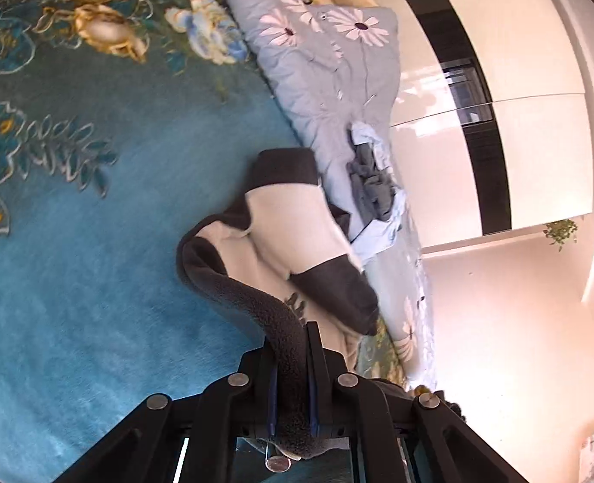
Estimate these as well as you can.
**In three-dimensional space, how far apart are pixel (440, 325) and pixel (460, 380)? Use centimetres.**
76.4 centimeters

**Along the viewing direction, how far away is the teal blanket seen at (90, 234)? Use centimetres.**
15.7 centimeters

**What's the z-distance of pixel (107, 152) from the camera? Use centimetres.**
17.8 centimeters

